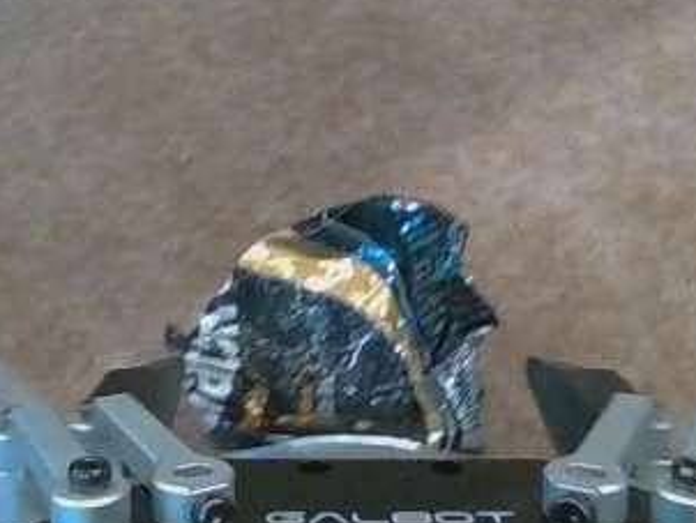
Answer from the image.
- I'd like the distance from the camera to the point at (79, 369).
- 297 mm
- How far away does the point at (323, 190) sit from the point where this was shot?
- 336 mm
- The point at (471, 351) vs the point at (505, 413): is the first one farther from the camera? (yes/no)
- no
- Using depth, how far is the point at (323, 190) from the beige flower-medallion carpet floor @ (694, 146)?
- 131 mm
- How far off is the beige flower-medallion carpet floor @ (694, 146) from whoever took this picture?
- 312 mm
- Is the point at (420, 231) less than 500 mm from the camera? (yes/no)
- yes
- Estimate depth: the point at (273, 277).
- 240 mm
